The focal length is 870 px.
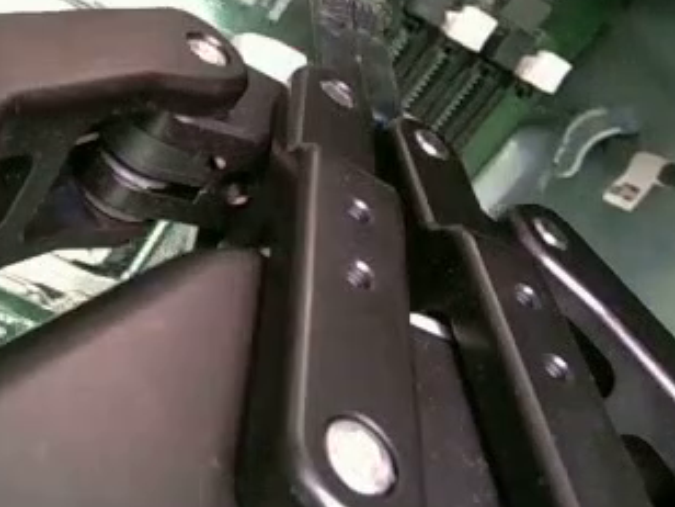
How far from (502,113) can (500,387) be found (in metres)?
0.132

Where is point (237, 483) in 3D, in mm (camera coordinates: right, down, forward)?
(-8, 18, 69)

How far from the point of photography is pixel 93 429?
65 millimetres

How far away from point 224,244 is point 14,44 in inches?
1.56

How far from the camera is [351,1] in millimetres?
162

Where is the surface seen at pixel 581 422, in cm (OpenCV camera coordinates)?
(2.3, 1.6, 8.8)

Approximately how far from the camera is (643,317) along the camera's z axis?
0.124m

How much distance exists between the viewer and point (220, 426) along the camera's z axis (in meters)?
0.073

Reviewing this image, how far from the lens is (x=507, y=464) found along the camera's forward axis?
8.5 centimetres

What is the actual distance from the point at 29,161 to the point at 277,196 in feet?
0.094

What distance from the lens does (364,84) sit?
0.141m

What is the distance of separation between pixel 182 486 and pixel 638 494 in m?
0.043

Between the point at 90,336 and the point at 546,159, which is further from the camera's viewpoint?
the point at 546,159

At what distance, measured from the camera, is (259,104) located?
125 millimetres

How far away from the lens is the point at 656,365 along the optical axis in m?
0.115

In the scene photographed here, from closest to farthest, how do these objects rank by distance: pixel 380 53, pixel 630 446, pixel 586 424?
pixel 586 424 < pixel 630 446 < pixel 380 53

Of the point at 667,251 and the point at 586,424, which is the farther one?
the point at 667,251

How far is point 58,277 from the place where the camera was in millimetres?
225

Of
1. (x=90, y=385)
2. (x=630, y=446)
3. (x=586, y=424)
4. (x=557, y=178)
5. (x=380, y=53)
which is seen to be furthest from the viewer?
(x=557, y=178)

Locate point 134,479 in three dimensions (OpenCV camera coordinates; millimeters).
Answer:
(-15, 16, 64)

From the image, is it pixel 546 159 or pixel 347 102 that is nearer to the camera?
pixel 347 102

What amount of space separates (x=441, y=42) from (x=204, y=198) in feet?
0.310
